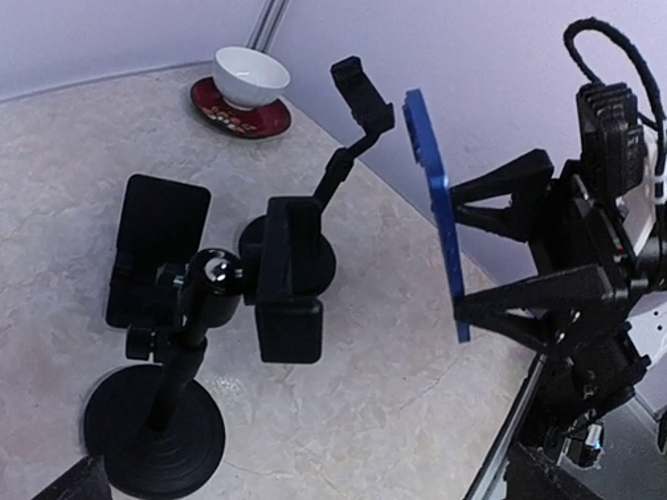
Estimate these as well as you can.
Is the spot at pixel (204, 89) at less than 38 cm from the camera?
nope
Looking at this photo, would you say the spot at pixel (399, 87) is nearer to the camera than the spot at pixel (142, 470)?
nope
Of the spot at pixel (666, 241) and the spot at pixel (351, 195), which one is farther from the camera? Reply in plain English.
Of the spot at pixel (351, 195) and the spot at pixel (666, 241), the one with the larger depth is the spot at pixel (351, 195).
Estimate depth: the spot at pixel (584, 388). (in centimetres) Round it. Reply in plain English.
The camera sees the spot at pixel (584, 388) at a depth of 48 cm.
